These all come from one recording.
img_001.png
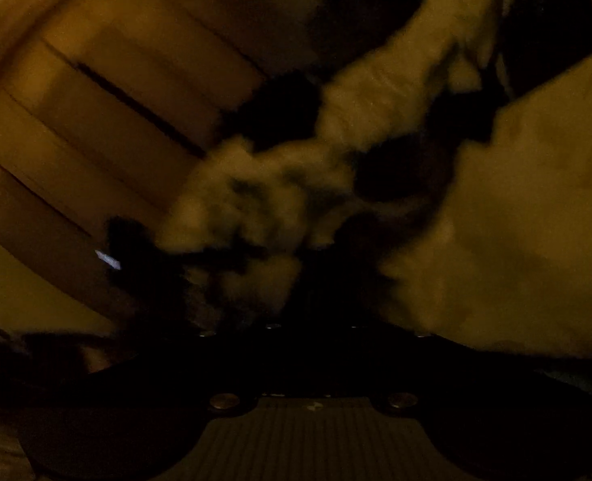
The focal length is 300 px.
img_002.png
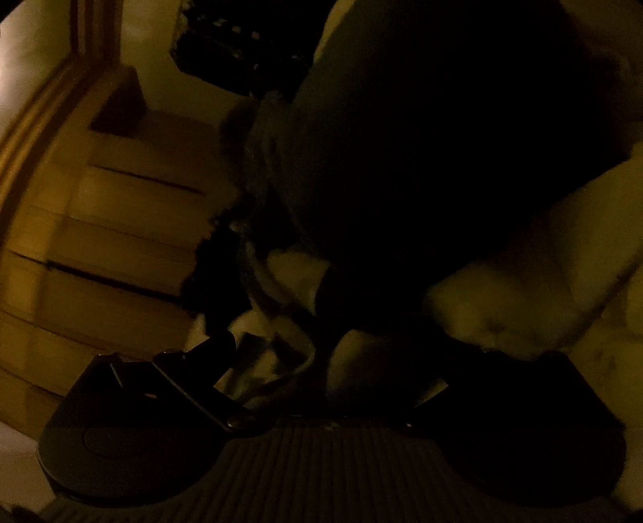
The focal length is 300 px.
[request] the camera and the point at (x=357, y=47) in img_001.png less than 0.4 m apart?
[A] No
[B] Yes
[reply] [A]
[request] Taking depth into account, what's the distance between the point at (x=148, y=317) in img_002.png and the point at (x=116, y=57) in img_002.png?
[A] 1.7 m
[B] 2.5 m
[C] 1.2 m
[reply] [B]
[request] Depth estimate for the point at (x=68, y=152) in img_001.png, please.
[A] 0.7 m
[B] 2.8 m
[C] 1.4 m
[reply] [C]
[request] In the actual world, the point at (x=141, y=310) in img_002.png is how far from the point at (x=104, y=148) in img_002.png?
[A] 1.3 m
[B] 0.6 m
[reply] [A]
